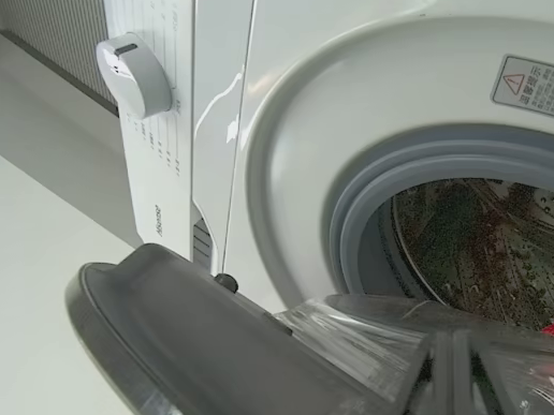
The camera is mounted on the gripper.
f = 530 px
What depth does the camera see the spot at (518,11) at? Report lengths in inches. I'd estimate 7.5 inches.
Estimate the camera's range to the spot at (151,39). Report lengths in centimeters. Roughly 36.4 centimeters from the viewpoint.
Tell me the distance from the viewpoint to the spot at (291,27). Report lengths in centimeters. Roughly 27.3 centimeters.
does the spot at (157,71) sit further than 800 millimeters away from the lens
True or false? false
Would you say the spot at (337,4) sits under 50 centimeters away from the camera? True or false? true
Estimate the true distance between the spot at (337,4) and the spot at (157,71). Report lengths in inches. ~6.4 inches
